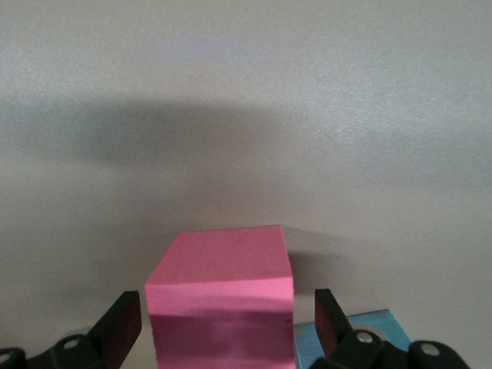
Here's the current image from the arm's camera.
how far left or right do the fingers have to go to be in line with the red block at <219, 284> 0.1 cm to the left
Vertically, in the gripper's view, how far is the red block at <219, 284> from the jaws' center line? 2.5 cm up
